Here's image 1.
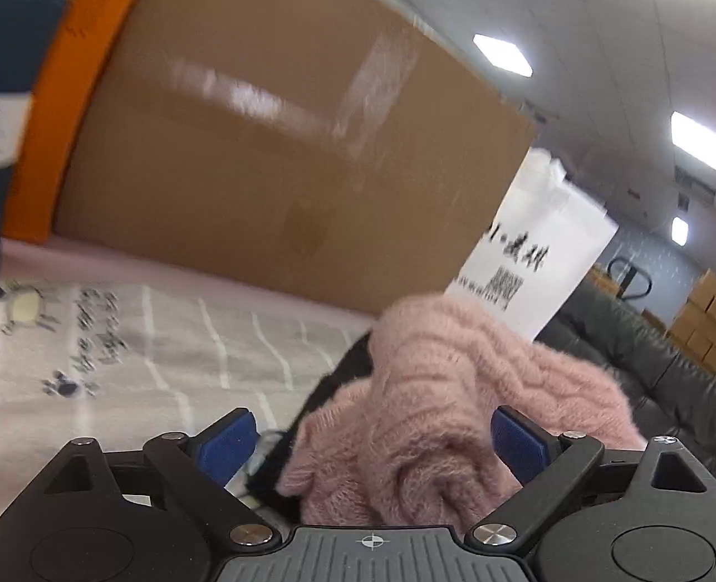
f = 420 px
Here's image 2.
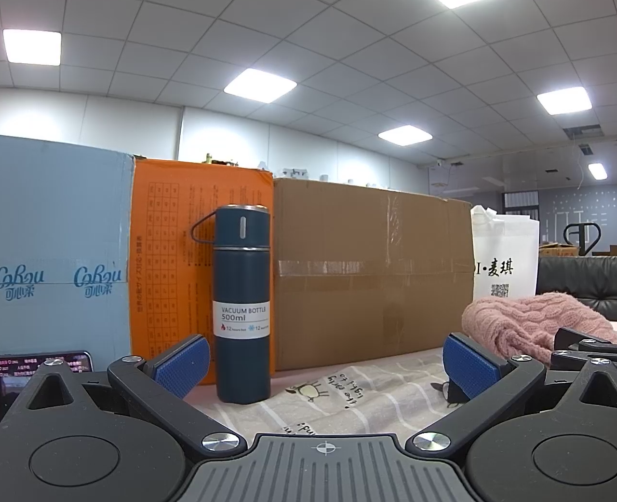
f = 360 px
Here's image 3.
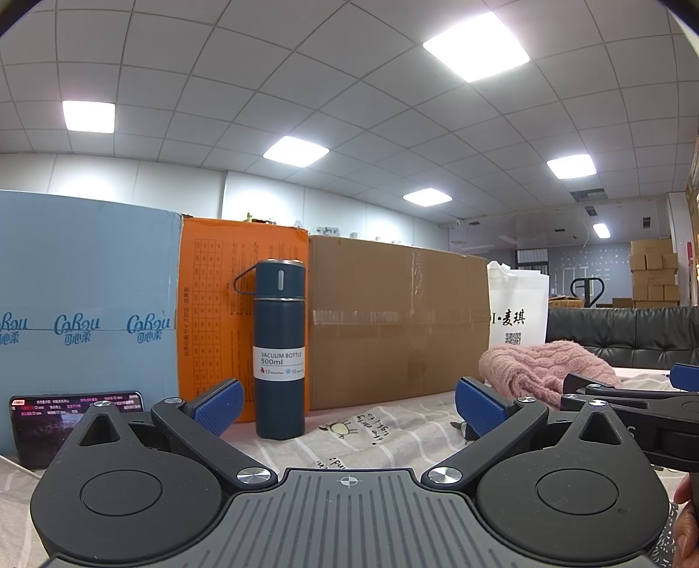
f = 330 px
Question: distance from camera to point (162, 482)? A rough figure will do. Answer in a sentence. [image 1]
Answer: I'd say 0.08 m.

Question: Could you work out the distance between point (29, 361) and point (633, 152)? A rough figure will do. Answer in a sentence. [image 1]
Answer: It's about 5.36 m.

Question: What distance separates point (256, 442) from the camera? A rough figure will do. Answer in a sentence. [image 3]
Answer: I'd estimate 0.34 m.

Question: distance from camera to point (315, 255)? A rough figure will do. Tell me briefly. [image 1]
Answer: Around 0.37 m.

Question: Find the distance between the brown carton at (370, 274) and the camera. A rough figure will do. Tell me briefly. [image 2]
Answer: About 0.55 m from the camera.

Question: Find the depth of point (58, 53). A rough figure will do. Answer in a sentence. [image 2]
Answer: That's 2.26 m.

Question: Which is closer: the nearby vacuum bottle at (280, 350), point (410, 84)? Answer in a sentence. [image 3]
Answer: Pretty sure it's the nearby vacuum bottle at (280, 350).

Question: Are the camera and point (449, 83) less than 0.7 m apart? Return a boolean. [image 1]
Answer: True

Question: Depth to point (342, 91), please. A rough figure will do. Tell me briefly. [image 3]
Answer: Roughly 2.27 m.

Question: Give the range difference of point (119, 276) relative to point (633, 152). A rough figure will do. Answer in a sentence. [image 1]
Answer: I'd say -3.69 m.

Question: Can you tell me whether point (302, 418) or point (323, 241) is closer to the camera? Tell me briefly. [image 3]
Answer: Point (302, 418).

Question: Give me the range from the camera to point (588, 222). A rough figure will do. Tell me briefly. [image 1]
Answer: Close to 0.50 m.

